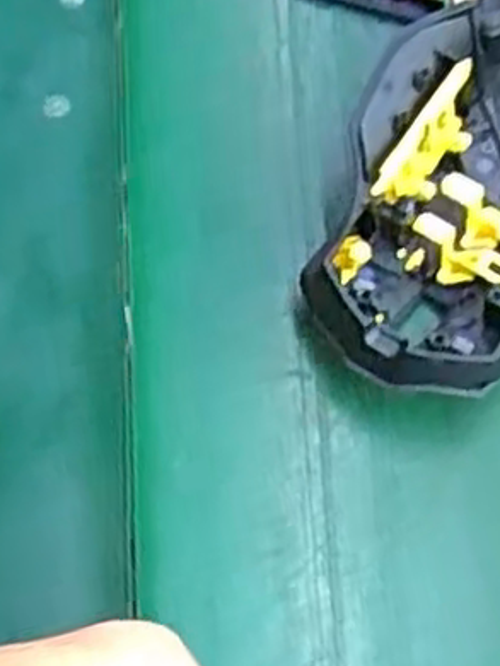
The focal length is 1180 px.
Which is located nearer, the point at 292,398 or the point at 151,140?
the point at 292,398

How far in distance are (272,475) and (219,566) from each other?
0.028m

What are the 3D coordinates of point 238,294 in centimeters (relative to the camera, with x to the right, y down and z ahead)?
(-0.4, -1.1, 33.7)

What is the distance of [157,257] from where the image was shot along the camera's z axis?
343mm

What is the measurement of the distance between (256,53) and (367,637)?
0.581 feet

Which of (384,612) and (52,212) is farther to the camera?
(52,212)

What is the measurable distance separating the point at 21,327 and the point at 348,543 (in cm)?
10.8

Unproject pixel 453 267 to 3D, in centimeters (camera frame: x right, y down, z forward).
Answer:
(5.5, -1.7, 33.1)

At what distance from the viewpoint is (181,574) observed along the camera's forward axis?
11.94 inches

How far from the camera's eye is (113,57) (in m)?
0.365

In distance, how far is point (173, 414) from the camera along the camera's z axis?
32.2 cm

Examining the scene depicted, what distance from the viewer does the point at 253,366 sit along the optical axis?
12.92 inches

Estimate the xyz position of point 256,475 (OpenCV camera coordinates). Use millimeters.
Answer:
(2, 38, 314)

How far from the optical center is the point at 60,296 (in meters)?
0.334

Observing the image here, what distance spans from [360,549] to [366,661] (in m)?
0.030

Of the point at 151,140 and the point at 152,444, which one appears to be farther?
the point at 151,140

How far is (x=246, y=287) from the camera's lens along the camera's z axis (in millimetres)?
338

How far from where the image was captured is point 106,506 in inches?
12.11

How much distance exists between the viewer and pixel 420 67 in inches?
12.79

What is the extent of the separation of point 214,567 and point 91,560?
0.106ft

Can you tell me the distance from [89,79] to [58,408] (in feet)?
0.342
